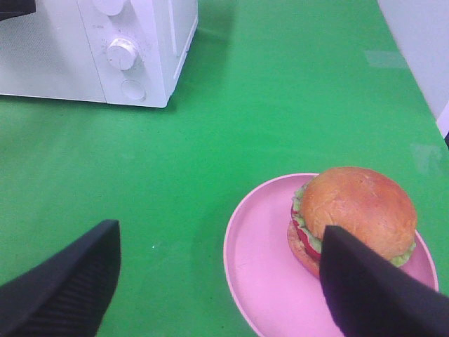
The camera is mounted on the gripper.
Where is the pink plate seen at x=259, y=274 left-right relative to the gripper fingers, and how far? Give it in cm. Round it.
4 cm to the right or so.
Sideways adjustment for the burger? Give it in cm. Round it.
I'd say 12 cm to the right.
Along the tool's pointing axis, how far past the tip is the burger? Give it in cm. Round it.
Around 18 cm forward.
